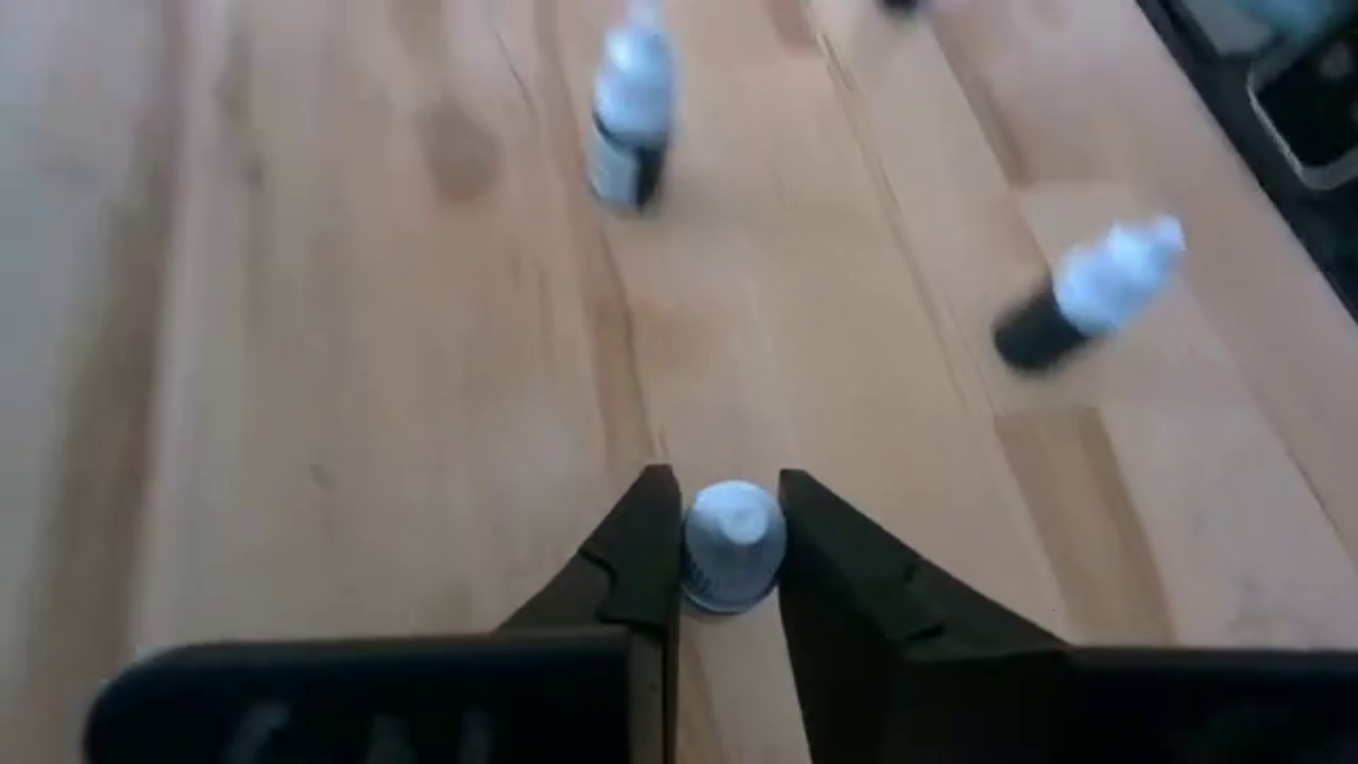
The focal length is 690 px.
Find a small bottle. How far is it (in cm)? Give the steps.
Position in the image: (730, 546)
Opposite edges: (732, 615), (737, 481)
Size in the image = sqrt((737 - 732)^2 + (615 - 481)^2) = 134 px
True size ≈ 1.8 cm
Distance from the camera = focal length * true size / size in the image = 690 * 1.8 / 134 = 9.3 cm
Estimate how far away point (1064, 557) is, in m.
0.156
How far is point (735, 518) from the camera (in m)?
0.089
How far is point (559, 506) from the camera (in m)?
0.142
